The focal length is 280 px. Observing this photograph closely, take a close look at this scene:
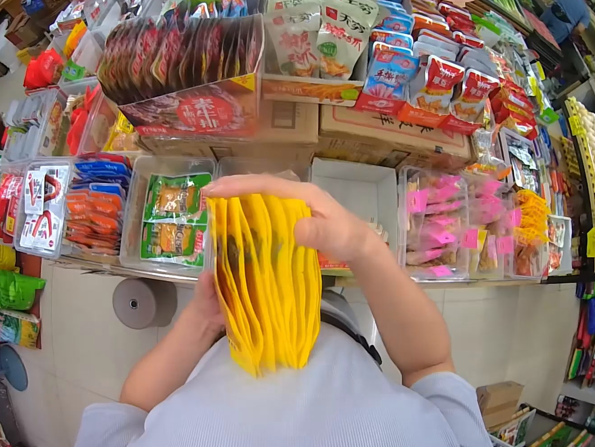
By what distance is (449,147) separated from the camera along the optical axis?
0.404 meters

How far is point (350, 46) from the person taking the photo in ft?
0.904

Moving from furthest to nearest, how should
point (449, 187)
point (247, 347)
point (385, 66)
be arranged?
point (449, 187), point (385, 66), point (247, 347)

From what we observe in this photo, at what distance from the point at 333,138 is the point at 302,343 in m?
0.297

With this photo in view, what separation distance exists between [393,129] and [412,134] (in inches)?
1.35

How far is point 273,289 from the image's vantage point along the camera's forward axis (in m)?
0.234

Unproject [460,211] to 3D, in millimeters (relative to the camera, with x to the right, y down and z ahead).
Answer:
(331, -23, 491)

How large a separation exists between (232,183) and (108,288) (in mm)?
1187

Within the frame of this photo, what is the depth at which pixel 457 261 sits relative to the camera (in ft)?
1.587

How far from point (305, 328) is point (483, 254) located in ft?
1.660

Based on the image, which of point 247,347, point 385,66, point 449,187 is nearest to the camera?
point 247,347

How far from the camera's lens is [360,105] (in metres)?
0.390

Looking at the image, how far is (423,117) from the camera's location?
37.8cm

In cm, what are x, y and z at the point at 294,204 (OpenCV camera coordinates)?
(-0.3, -1.5, 21.5)

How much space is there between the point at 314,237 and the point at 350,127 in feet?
0.877

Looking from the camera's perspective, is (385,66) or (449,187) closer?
(385,66)

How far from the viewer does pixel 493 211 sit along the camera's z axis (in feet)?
1.632

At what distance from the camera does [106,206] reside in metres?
0.381

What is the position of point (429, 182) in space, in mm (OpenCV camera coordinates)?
(248, -75, 470)

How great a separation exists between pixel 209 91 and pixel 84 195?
312 millimetres

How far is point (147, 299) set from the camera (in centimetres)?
104.8
